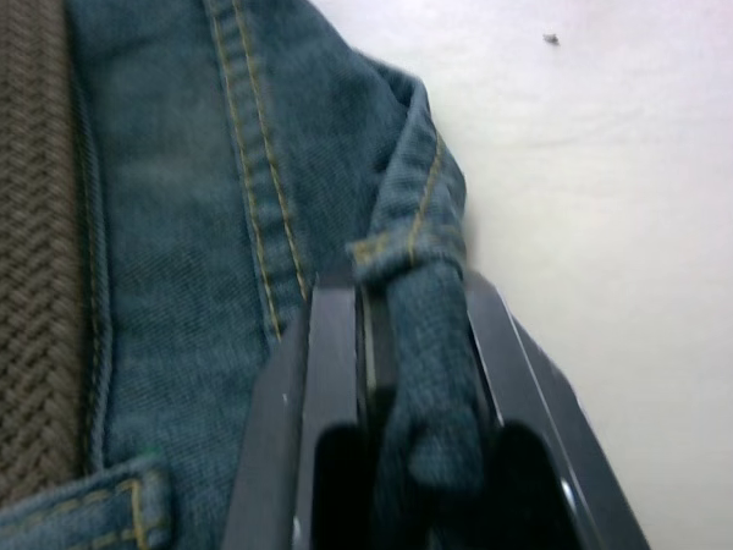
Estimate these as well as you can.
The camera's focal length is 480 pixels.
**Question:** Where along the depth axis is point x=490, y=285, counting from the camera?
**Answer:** Roughly 0.075 m from the viewpoint.

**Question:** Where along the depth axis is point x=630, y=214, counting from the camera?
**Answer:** Roughly 0.106 m from the viewpoint.

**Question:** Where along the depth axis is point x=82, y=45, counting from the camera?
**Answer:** Roughly 0.130 m from the viewpoint.

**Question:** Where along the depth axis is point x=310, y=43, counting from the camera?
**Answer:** Roughly 0.123 m from the viewpoint.

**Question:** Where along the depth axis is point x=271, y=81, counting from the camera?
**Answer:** Roughly 0.118 m from the viewpoint.

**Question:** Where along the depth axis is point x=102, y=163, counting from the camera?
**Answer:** Roughly 0.120 m from the viewpoint.

